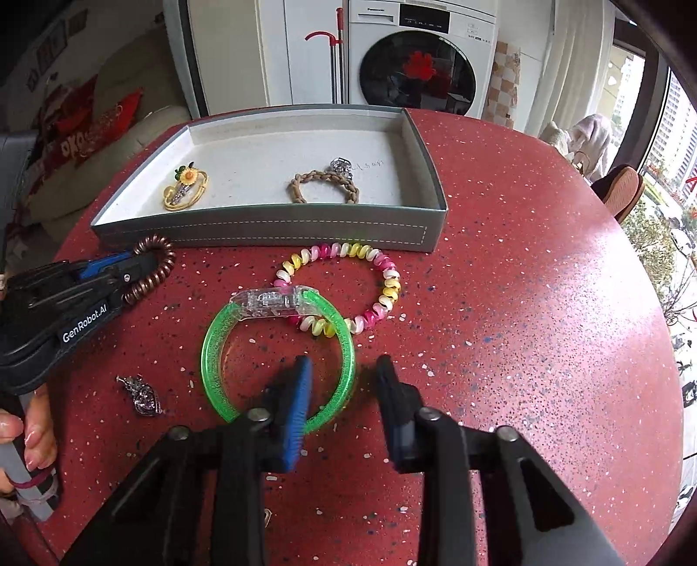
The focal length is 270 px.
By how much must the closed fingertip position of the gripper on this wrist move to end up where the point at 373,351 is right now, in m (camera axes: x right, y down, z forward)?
(0.015, -0.009, 0.007)

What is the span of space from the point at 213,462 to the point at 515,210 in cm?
28.1

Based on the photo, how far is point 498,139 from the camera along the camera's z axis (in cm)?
30.3

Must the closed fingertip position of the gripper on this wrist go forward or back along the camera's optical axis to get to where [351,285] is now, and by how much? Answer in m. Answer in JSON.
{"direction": "forward", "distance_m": 0.029}

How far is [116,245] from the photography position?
175mm

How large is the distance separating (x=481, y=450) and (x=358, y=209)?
13.0cm

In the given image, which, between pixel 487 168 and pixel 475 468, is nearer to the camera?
pixel 475 468

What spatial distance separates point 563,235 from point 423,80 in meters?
1.056

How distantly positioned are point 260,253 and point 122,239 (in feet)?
0.443

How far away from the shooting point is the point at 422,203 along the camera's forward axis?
18.7cm

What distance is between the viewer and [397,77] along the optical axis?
0.819 metres

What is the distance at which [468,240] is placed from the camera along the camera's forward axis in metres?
0.179

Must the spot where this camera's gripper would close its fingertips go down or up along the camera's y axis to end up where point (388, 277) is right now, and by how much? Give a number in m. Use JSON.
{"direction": "up", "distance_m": 0.048}

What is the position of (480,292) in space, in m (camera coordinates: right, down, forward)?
(0.089, -0.003, 0.155)

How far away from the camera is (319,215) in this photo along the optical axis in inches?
5.90

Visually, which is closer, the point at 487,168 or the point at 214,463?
the point at 214,463

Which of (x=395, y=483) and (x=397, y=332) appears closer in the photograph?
(x=395, y=483)

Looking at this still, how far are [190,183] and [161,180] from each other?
0.261 feet

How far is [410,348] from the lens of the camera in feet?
0.447

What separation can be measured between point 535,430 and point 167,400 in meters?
0.205

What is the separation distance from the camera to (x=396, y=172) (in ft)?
0.726

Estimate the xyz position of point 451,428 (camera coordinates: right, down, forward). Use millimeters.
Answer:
(32, 39, 68)

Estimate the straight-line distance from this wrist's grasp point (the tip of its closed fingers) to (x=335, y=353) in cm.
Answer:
1.1

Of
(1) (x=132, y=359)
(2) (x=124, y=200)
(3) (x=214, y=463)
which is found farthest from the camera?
(2) (x=124, y=200)

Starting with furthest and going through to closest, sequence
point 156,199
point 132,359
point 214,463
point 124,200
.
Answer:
point 156,199 → point 124,200 → point 132,359 → point 214,463

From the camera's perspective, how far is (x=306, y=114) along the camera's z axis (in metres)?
0.270

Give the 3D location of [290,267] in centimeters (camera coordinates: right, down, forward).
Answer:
(-3.0, -1.7, 15.7)
